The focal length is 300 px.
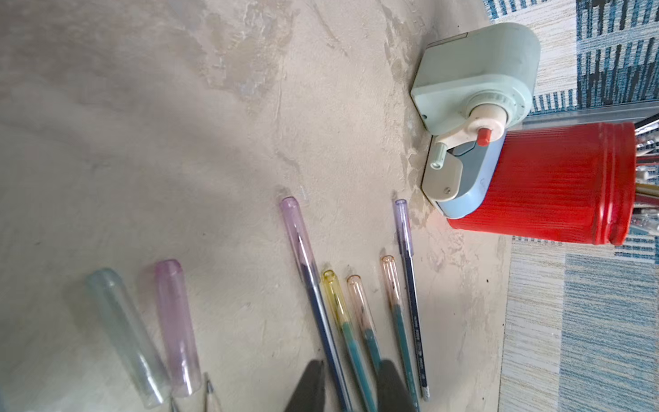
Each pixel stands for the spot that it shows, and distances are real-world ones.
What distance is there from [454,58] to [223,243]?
20.8 centimetres

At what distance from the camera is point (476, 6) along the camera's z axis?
379mm

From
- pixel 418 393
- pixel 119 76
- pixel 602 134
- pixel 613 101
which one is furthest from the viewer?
pixel 613 101

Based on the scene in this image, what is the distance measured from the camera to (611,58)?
0.496 meters

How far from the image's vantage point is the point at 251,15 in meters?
0.138

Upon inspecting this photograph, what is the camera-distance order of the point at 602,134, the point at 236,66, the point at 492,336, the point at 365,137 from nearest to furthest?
the point at 236,66 < the point at 365,137 < the point at 602,134 < the point at 492,336

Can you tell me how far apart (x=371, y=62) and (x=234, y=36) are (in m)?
0.104

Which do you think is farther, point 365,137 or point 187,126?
point 365,137

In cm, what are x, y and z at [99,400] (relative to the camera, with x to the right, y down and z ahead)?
(-7.2, 5.8, 10.2)

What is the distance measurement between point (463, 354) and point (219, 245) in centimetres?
38.1

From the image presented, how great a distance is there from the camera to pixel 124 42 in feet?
0.343

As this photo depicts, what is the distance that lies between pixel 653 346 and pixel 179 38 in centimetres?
82.6

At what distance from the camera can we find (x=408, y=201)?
0.253 m

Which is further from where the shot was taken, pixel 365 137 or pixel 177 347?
pixel 365 137

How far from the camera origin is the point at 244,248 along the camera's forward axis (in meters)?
0.138

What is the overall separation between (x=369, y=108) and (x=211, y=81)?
0.363 feet

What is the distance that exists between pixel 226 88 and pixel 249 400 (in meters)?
0.130

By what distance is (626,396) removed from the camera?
519 millimetres

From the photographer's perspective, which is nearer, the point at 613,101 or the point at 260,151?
the point at 260,151

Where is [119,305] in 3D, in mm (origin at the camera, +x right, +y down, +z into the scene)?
(-68, 30, 104)

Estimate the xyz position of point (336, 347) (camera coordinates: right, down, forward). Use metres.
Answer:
(0.005, 0.081, 0.186)

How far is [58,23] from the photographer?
93 millimetres

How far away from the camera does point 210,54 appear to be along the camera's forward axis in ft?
0.410
